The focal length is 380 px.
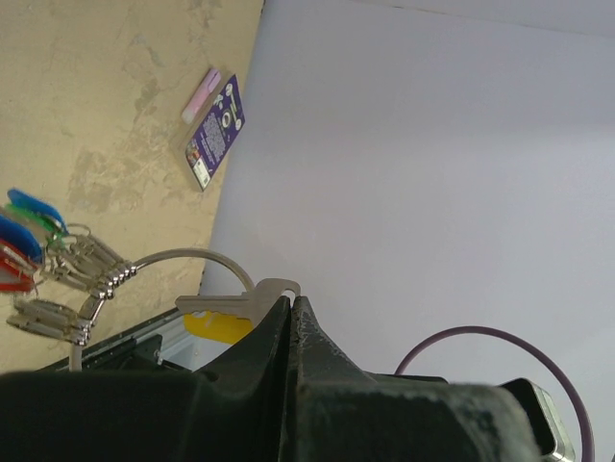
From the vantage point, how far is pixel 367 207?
0.814 metres

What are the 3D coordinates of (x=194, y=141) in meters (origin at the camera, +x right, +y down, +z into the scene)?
(-0.205, -0.162, 0.647)

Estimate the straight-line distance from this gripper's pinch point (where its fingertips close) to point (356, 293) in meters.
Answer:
0.702

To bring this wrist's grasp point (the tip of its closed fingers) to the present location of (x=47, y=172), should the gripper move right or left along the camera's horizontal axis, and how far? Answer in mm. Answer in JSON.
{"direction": "left", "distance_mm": 295}

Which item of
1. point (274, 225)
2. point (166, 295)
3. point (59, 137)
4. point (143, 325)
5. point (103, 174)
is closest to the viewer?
point (59, 137)

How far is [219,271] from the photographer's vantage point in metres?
0.908

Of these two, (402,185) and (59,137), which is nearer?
(59,137)

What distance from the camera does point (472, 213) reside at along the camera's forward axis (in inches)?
30.00

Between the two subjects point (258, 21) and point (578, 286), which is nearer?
point (578, 286)

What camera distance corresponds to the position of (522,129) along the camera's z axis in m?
0.729

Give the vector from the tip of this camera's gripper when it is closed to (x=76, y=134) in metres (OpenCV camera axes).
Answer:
(-0.275, -0.145, 0.296)

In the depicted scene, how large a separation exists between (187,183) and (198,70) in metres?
0.199

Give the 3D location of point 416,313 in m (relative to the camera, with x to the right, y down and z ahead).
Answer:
(0.224, 0.170, 0.804)

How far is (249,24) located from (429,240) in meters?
0.574

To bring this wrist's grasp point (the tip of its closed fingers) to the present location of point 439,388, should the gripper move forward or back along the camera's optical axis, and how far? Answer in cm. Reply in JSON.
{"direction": "back", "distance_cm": 11.6}

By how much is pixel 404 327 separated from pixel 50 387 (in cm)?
83.4

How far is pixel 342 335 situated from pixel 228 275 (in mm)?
307

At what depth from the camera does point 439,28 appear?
754mm

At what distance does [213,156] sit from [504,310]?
66.1 centimetres

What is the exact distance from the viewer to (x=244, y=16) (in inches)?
28.52

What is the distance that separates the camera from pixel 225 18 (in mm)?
667

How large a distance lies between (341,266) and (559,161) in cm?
48.1

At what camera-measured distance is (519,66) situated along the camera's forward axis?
2.374 ft

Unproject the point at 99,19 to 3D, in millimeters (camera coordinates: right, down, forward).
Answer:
(-248, -249, 430)

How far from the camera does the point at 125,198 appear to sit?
55.6cm

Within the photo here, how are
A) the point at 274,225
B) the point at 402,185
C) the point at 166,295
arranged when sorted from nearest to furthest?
the point at 166,295 < the point at 402,185 < the point at 274,225

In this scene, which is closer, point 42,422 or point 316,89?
point 42,422
